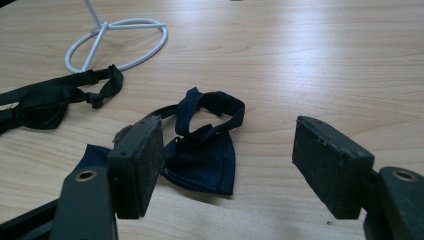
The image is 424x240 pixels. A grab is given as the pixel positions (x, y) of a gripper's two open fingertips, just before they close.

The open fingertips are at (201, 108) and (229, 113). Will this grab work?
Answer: No

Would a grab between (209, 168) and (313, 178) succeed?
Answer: No

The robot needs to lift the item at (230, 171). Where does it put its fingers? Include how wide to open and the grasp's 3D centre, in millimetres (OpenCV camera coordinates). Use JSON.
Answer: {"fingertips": [[167, 131], [252, 140]], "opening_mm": 65, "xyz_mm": [-3, 12, 161]}

